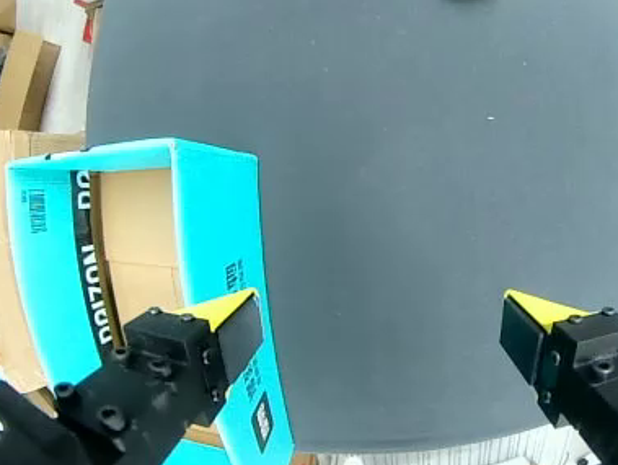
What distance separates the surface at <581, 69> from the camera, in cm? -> Its depth is about 24.2 centimeters.
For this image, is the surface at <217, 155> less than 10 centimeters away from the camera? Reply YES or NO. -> NO
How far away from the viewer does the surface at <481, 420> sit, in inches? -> The depth is 13.1 inches.
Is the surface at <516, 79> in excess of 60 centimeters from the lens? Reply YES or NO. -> NO
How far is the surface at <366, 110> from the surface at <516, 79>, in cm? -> Around 15.2 centimeters, point to point.
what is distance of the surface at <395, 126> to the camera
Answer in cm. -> Estimated at 29.3 centimeters.
